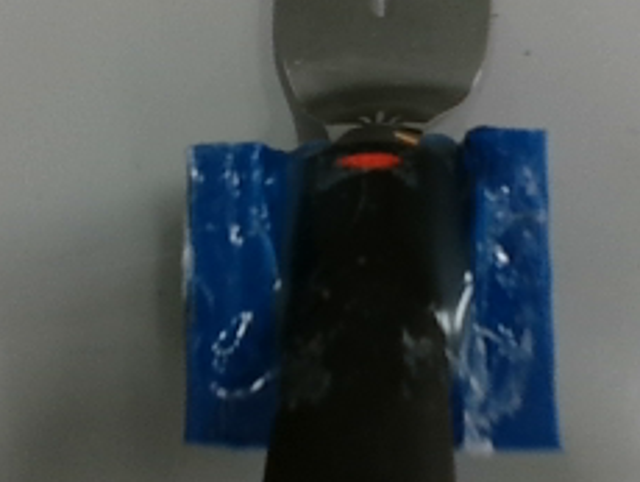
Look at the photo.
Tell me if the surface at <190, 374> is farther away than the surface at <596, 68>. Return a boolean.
False
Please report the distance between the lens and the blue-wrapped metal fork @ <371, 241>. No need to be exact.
11 centimetres.
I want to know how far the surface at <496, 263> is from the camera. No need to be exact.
11 centimetres.
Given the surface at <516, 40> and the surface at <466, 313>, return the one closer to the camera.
The surface at <466, 313>.
